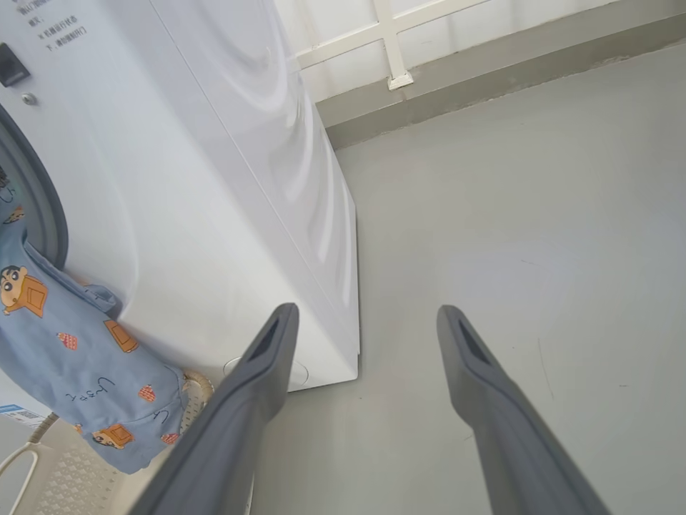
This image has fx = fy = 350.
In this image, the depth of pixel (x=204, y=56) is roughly 11 in.
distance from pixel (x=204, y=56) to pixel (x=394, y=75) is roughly 30 in
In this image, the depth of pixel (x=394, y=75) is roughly 36 in.
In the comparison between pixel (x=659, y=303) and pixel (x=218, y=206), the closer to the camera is pixel (x=218, y=206).
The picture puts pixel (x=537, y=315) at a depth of 18 in.
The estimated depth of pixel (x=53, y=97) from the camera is 9 in.
